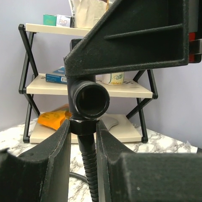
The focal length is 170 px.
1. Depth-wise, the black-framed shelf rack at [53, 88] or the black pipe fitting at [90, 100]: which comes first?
The black pipe fitting
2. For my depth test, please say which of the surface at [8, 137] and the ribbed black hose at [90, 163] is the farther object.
The surface at [8, 137]
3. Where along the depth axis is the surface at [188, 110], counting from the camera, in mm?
Roughly 783 mm
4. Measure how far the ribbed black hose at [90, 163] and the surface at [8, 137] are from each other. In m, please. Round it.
Roughly 0.64 m
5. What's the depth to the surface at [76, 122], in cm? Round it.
Roughly 13 cm
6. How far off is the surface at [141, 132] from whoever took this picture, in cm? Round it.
Roughly 78 cm
